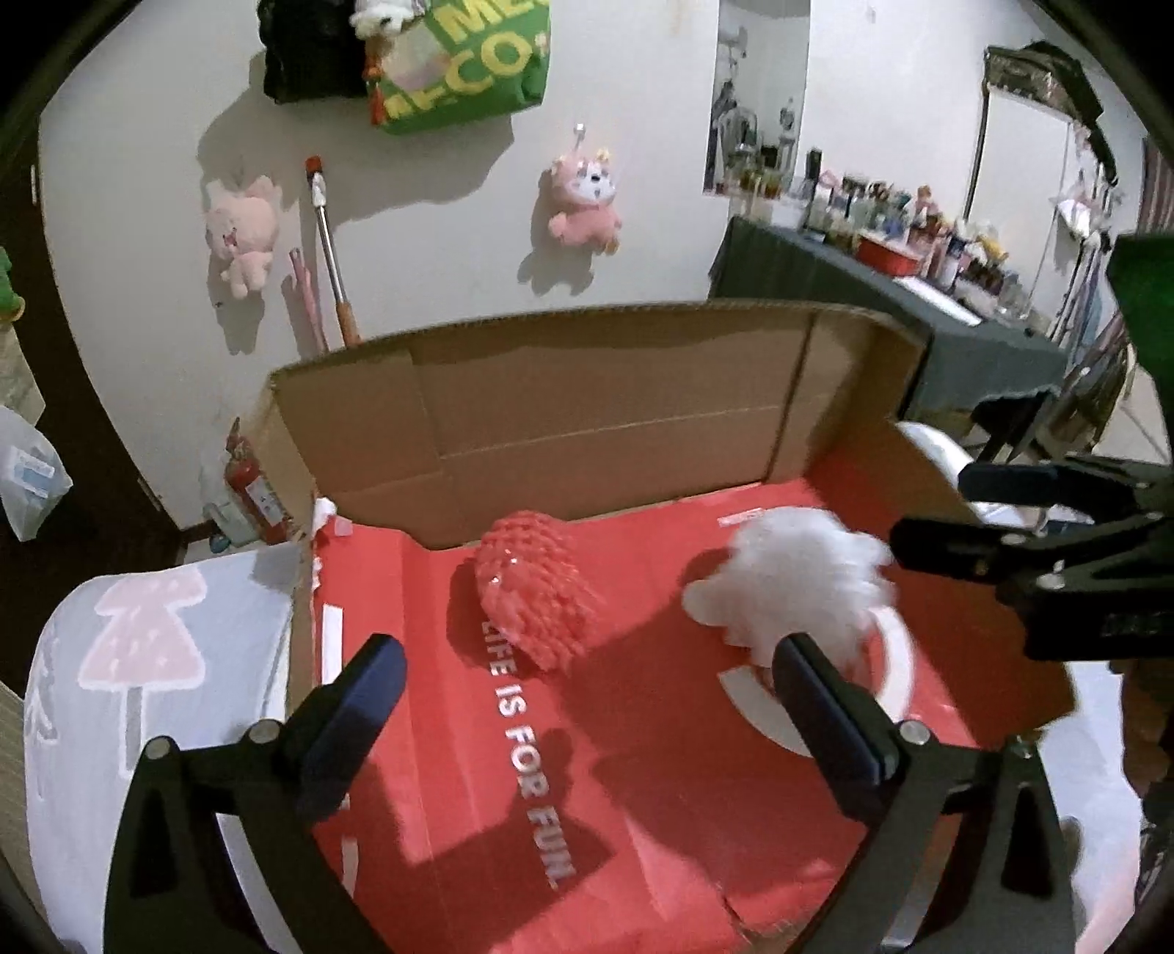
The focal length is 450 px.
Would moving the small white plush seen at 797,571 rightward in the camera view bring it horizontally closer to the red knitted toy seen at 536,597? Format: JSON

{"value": "no"}

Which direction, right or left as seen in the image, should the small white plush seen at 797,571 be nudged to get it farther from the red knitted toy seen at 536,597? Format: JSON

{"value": "right"}

